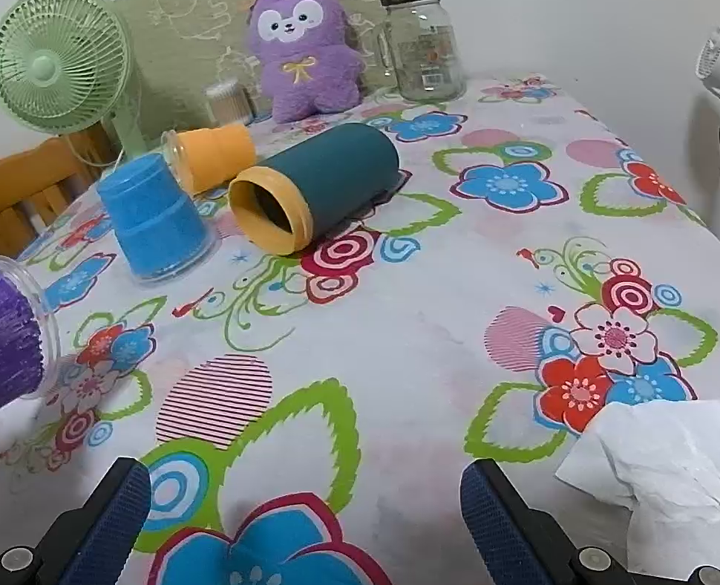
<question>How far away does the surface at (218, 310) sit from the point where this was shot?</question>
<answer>~10 in</answer>
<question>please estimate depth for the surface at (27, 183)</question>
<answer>~29 in</answer>
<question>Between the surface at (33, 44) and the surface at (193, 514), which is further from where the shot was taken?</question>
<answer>The surface at (33, 44)</answer>
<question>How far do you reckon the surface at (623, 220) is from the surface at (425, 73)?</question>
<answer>~13 in</answer>
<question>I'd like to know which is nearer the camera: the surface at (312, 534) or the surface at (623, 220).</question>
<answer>The surface at (312, 534)</answer>
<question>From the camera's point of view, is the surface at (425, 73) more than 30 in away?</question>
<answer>No</answer>
